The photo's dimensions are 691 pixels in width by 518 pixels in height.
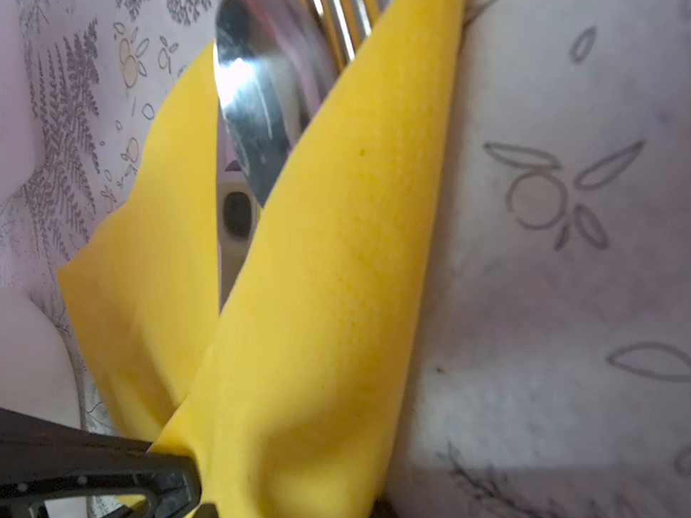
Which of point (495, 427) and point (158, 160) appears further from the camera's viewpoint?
point (158, 160)

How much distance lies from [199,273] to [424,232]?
0.076m

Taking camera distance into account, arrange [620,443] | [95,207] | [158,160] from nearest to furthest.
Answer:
[620,443], [158,160], [95,207]

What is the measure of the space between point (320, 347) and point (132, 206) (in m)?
0.102

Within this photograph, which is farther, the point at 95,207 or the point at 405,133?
the point at 95,207

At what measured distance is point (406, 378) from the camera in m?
0.089

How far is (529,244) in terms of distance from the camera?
0.072 meters

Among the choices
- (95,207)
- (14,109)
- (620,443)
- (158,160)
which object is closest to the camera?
(620,443)

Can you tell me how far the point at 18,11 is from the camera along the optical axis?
232 millimetres

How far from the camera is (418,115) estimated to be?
0.236ft

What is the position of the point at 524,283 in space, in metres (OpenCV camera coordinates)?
(0.025, 0.003, 0.073)

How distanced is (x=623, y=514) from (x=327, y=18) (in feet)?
0.269

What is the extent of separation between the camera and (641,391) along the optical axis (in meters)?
0.064

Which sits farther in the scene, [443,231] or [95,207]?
[95,207]

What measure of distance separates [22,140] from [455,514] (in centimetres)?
24.9

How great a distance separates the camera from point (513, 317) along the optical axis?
74 mm

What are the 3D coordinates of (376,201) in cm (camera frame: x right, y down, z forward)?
(0.4, -0.8, 7.5)

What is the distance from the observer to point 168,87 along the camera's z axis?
0.453 feet

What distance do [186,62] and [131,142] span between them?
0.149ft

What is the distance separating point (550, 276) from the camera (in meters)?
0.070

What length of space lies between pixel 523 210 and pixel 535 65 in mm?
18

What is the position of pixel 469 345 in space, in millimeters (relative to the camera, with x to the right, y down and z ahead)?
(19, 13, 80)

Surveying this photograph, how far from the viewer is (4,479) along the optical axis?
12.0 cm
